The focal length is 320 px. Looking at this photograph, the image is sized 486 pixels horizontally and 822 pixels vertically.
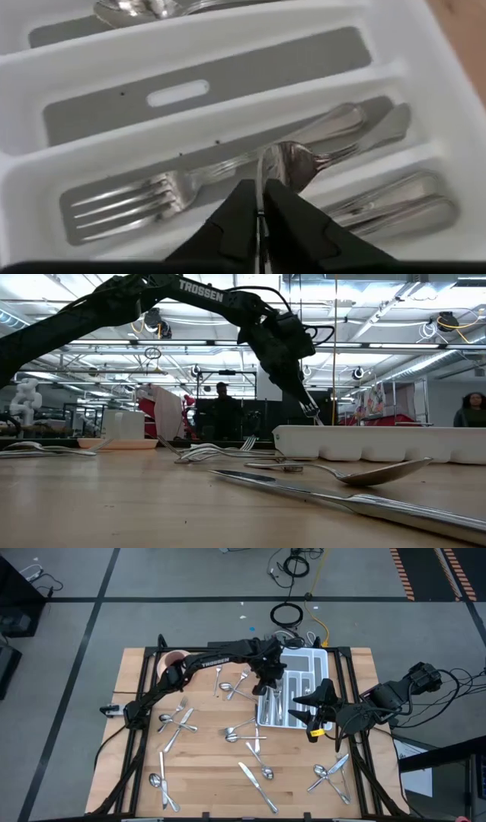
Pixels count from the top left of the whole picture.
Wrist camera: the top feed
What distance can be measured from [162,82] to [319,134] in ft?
0.364

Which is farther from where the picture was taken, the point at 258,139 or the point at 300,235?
the point at 258,139

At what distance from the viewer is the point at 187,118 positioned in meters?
0.181

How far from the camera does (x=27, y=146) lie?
18.1 centimetres

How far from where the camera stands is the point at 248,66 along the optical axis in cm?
22.6

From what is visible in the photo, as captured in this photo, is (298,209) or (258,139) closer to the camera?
(298,209)

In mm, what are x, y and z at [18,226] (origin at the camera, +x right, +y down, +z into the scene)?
(-113, 45, 158)

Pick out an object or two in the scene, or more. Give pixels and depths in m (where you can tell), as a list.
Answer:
- spoon [291, 163]
- fork [129, 202]: 0.192 m

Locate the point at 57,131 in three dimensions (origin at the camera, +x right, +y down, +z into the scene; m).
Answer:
(-0.117, -0.003, 0.199)

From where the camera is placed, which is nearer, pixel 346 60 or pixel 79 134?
pixel 79 134

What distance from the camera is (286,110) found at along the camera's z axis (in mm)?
210

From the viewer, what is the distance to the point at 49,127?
0.652 ft

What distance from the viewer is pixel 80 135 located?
0.201m

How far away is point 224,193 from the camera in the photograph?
0.659 feet

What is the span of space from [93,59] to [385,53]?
194 mm

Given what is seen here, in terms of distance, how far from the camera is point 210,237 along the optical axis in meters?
0.064

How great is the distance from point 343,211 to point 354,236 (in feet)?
0.483

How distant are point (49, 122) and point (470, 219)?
26.8 centimetres
